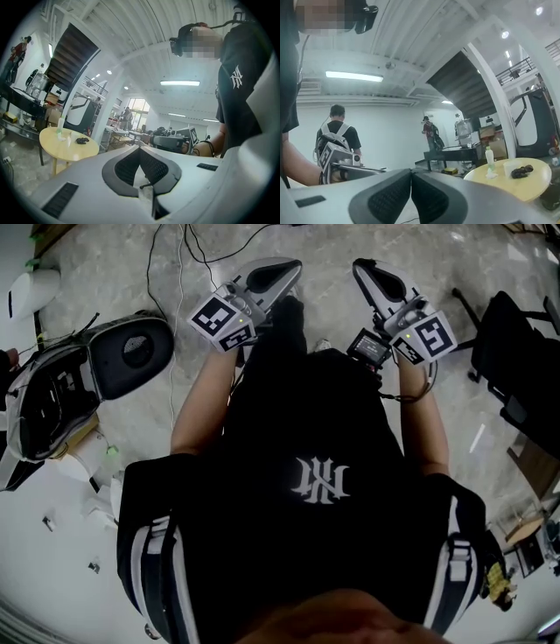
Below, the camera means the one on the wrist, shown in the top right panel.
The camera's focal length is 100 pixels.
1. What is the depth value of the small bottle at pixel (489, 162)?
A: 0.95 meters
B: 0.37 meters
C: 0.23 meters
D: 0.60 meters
D
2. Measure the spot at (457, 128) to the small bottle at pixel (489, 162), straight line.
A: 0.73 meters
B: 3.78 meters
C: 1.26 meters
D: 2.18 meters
D
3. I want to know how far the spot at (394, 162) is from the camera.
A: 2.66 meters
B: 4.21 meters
A
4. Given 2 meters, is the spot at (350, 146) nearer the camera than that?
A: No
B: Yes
B
